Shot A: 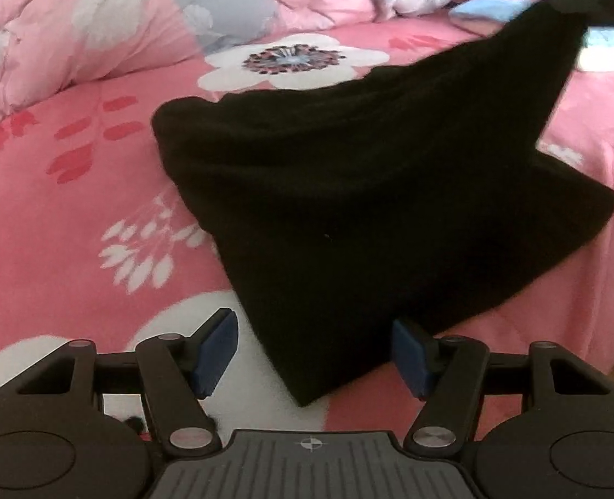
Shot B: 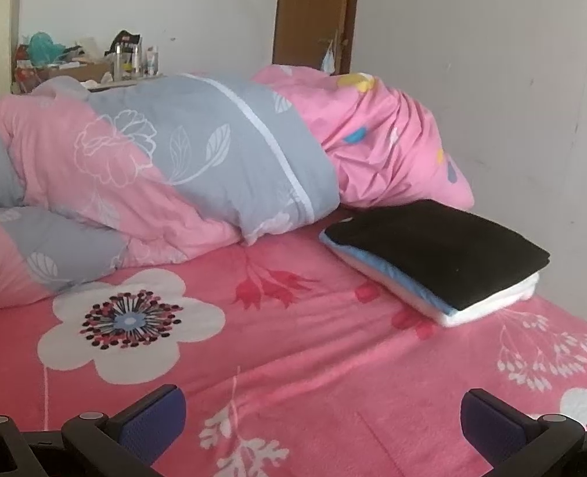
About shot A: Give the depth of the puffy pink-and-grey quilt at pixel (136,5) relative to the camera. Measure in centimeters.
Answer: 42.1
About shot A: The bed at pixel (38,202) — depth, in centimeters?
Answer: 27.8
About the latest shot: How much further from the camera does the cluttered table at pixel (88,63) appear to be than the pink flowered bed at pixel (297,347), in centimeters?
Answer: 125.9
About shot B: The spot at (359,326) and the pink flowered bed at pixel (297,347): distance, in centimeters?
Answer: 9.5
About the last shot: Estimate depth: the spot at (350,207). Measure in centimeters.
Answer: 80.6
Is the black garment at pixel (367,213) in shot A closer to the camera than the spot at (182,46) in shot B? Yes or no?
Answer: Yes
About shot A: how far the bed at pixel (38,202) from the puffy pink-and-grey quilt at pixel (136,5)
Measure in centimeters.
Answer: 30.5
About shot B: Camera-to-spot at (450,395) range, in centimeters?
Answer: 42.5
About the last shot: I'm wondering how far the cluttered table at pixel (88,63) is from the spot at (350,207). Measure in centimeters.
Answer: 161.7
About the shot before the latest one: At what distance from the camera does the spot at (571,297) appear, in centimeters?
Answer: 18.0
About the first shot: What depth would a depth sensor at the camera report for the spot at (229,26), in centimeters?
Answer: 51.3
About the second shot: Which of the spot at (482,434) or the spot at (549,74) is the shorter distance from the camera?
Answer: spot at (482,434)
